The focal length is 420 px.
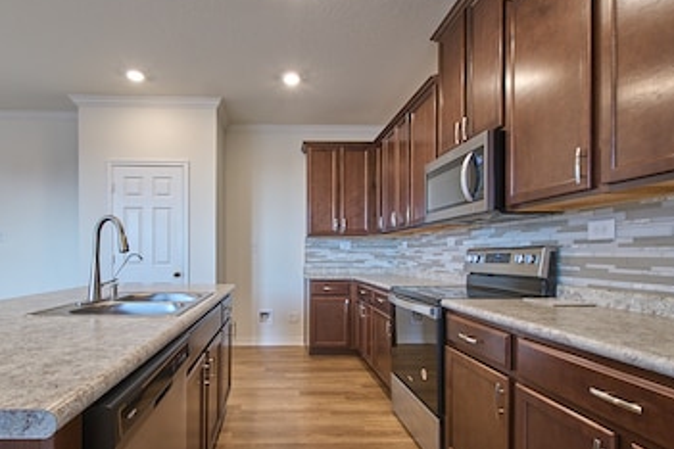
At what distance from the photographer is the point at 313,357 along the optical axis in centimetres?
428

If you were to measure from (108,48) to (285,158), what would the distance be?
229 cm

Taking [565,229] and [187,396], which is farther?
[565,229]

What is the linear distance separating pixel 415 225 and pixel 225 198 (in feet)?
8.15

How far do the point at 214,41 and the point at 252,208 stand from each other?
2.20 metres

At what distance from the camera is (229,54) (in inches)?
127

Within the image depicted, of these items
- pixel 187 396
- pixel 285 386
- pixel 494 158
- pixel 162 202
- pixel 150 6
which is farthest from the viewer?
pixel 162 202

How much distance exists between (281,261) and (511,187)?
3.30m

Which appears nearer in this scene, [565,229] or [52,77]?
[565,229]

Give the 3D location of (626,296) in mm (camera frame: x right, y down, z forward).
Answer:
(1081, 293, 1738)

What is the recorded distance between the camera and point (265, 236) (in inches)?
192

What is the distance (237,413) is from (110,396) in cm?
220

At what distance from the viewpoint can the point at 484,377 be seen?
1678 millimetres

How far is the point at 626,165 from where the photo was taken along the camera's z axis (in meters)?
1.46

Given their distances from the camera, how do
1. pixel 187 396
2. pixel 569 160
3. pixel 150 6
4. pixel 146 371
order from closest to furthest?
1. pixel 146 371
2. pixel 187 396
3. pixel 569 160
4. pixel 150 6

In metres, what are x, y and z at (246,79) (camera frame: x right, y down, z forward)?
(-0.84, -1.24, 3.69)

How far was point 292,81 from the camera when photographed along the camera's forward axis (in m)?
3.77

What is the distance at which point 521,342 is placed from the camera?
1.47 m

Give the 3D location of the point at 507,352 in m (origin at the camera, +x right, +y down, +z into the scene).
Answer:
(0.58, 0.47, 1.54)

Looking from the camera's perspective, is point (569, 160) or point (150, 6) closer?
point (569, 160)

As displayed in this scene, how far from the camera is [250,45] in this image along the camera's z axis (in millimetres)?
3093

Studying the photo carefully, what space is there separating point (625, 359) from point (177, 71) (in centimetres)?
352

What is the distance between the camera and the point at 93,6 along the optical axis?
2.51 m
